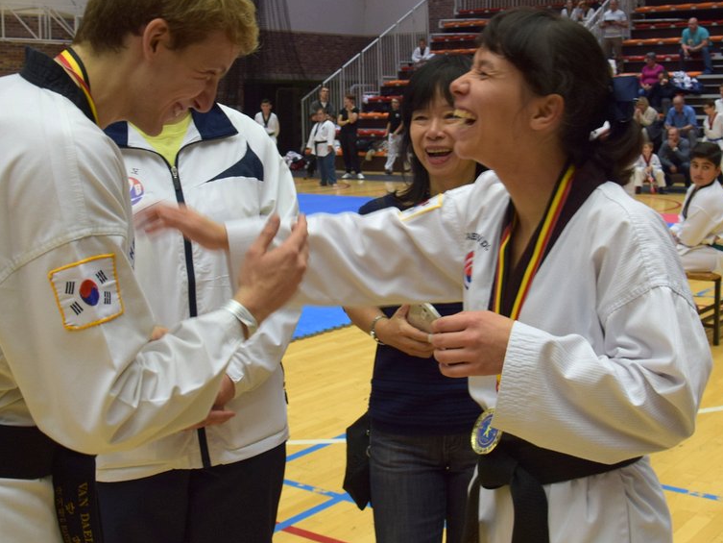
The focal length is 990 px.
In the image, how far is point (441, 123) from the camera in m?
2.84

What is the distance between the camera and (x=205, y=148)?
8.32ft

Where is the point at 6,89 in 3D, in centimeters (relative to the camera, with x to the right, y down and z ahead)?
(-58, -30, 160)

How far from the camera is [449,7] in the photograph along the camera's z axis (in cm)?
2785

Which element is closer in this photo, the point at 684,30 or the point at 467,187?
the point at 467,187

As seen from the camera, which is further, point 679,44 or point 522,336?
point 679,44

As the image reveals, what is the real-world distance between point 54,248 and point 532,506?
949 millimetres

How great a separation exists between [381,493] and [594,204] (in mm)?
1144

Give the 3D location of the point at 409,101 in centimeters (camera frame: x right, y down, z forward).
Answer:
(14, -50, 292)

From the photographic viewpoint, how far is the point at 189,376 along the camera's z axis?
5.20 feet

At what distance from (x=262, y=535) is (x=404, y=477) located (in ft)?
1.32

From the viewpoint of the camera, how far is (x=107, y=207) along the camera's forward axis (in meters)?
1.54

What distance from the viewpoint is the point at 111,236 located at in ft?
5.04

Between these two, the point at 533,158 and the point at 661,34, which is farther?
the point at 661,34

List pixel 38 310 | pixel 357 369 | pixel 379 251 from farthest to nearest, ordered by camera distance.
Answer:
pixel 357 369 > pixel 379 251 > pixel 38 310

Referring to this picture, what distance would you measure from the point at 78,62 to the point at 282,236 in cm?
57

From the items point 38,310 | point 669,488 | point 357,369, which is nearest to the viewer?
point 38,310

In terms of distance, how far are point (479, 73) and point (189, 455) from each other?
3.72 ft

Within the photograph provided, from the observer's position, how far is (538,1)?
26416mm

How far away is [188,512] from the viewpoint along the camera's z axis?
243 centimetres

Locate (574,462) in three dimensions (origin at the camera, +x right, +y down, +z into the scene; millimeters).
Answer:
(372, 335, 1769)

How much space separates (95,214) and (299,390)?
5.02m

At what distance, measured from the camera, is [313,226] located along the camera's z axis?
2.10 meters
